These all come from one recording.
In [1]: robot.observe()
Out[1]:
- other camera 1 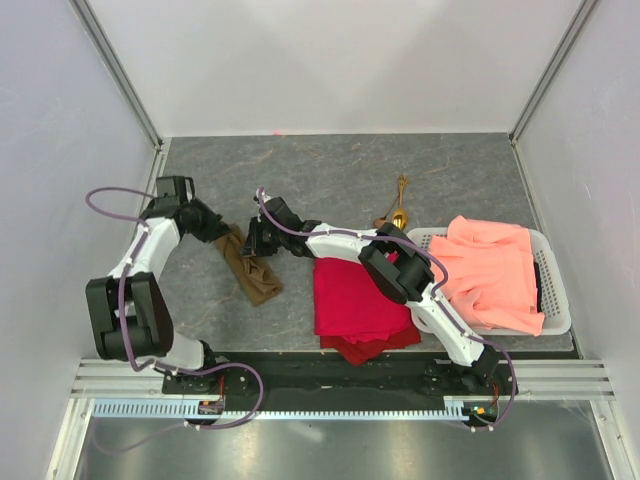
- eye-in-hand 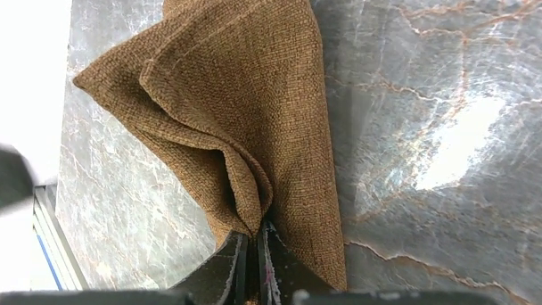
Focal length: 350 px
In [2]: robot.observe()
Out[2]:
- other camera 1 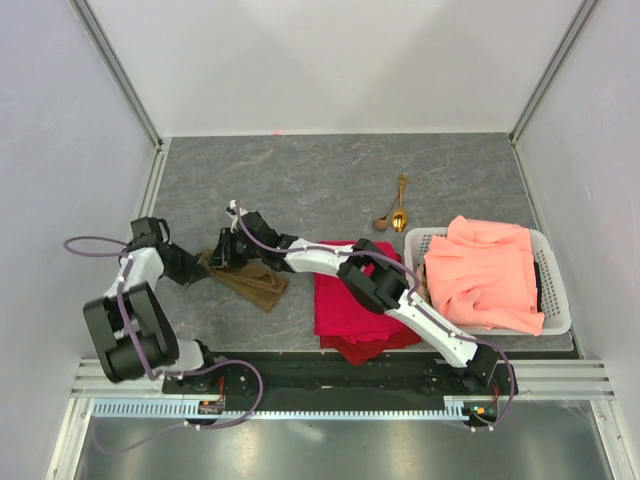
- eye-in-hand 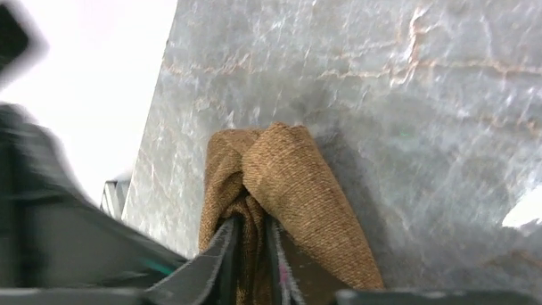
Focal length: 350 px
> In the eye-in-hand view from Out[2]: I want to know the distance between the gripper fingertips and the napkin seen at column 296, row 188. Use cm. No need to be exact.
4
